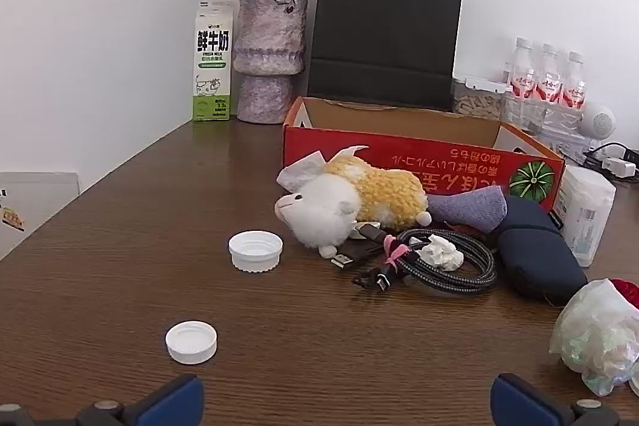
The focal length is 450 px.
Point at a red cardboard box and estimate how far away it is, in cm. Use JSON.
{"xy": [412, 158], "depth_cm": 47.3}
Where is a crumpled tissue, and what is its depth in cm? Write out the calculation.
Pixel: (443, 251)
Edges: (426, 244), (460, 267)
Size in the image = sqrt((460 - 426)^2 + (267 - 244)^2) = 41 px
Physical size ≈ 3.4 cm
Distance from the camera = focal length * physical size / size in the image = 450 * 3.4 / 41 = 37.3 cm
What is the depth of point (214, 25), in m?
0.713
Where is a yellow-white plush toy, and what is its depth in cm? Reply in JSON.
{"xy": [345, 199], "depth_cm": 35.9}
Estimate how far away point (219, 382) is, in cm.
23.2
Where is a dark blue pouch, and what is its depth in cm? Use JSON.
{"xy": [539, 255], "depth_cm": 34.1}
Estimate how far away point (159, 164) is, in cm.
54.8
